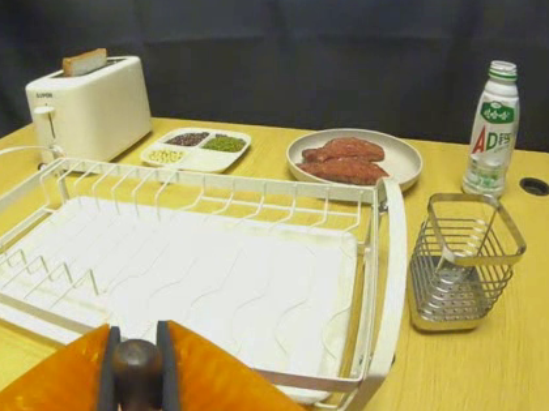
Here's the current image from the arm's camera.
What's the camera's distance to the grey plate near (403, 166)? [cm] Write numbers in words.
sixty-three centimetres
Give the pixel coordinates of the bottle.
(492, 129)
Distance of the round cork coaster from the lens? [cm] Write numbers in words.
no round cork coaster in view
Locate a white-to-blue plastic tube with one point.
not in frame
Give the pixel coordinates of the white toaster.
(89, 108)
